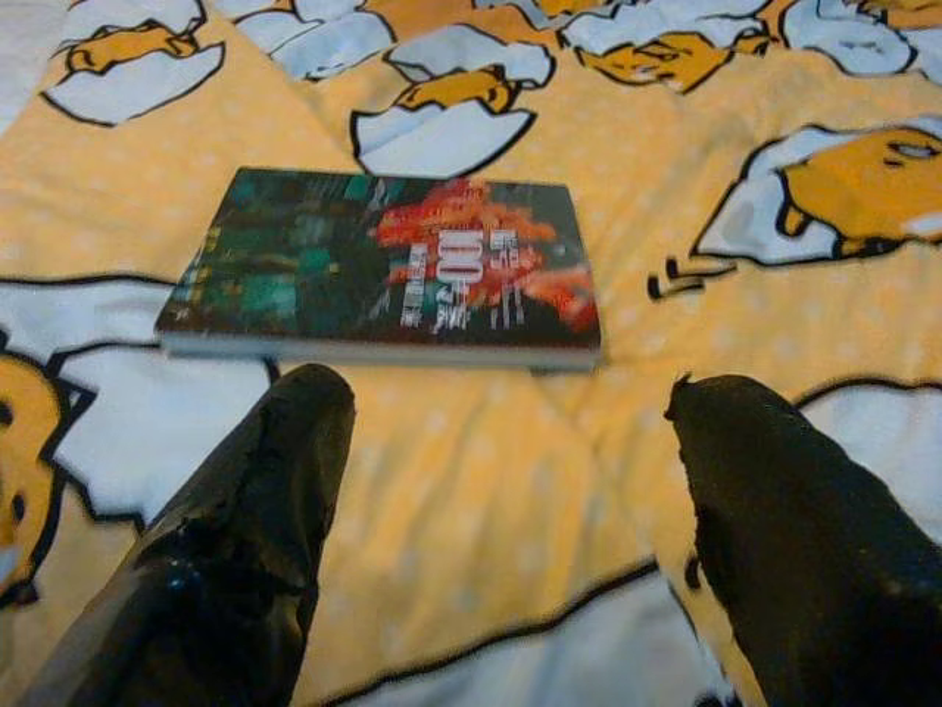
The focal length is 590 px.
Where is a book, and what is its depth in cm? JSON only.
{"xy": [321, 265], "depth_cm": 29.2}
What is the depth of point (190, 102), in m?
0.402
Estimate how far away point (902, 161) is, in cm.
34.9
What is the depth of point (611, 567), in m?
0.214
